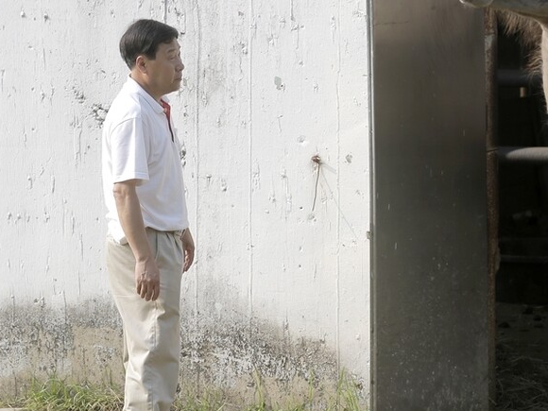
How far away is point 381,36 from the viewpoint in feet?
32.2

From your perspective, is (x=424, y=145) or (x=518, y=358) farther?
(x=518, y=358)

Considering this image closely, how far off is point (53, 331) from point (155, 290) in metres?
2.99

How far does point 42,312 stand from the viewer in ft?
39.6

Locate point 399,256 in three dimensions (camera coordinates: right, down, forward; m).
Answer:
(0.49, 0.20, 10.08)

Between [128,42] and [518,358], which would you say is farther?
[518,358]

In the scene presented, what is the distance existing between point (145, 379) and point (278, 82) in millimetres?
2190

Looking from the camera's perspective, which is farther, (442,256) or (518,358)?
(518,358)

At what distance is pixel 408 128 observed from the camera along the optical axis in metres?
10.1

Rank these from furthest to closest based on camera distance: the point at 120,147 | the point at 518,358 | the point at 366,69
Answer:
the point at 518,358 > the point at 366,69 > the point at 120,147

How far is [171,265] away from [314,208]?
1714 mm

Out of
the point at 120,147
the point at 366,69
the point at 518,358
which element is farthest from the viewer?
the point at 518,358

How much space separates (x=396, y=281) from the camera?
10069 millimetres

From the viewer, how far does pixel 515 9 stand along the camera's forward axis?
29.8 ft

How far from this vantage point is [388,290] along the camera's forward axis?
10039 millimetres

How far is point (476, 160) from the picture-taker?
10.4 m

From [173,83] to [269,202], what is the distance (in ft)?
5.65

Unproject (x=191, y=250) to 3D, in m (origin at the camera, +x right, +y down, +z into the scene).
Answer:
(-0.33, 0.18, 10.22)

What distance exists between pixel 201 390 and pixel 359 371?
94 centimetres

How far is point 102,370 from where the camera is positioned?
1194 cm

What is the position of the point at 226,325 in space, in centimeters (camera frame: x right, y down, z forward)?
(-21, 53, 1147)

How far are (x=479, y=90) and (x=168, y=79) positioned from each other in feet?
4.79

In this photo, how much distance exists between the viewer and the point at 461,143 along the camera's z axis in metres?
10.4
